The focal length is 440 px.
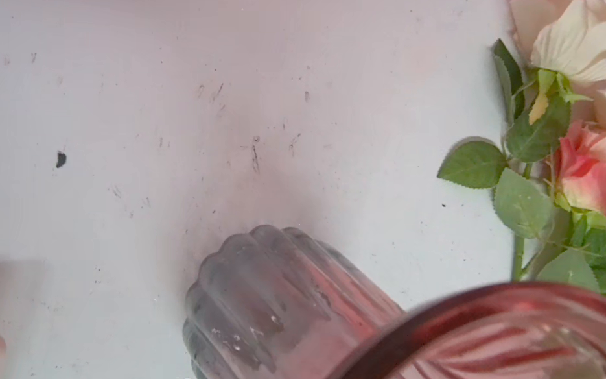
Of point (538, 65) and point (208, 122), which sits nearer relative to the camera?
point (208, 122)

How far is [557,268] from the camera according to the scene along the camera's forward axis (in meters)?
0.315

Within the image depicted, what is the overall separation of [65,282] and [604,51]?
1.205ft

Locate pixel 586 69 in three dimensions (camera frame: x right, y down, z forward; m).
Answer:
(0.190, -0.075, 0.305)

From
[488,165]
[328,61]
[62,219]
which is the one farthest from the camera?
[488,165]

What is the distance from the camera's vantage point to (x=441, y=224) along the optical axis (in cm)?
31.7

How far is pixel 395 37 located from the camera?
1.028 feet

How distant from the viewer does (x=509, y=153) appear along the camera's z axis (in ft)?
1.095

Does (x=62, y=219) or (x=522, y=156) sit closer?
(x=62, y=219)

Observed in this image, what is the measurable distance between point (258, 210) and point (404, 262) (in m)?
0.109

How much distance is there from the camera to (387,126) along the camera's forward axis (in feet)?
1.011

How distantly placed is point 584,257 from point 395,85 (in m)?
0.176

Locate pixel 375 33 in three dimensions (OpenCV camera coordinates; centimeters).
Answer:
(5.0, -10.1, 30.9)

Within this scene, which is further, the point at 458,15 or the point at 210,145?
the point at 458,15

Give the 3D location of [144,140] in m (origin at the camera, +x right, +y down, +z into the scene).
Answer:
(-0.097, -0.027, 0.261)

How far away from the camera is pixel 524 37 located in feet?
1.053

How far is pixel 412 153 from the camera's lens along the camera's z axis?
0.313m

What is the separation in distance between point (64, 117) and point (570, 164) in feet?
1.061

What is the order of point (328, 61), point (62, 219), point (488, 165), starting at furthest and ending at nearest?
point (488, 165) > point (328, 61) > point (62, 219)

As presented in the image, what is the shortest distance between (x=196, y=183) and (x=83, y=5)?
118 mm

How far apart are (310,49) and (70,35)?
148 mm

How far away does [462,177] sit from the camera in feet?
1.044

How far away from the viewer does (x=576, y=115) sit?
315 mm
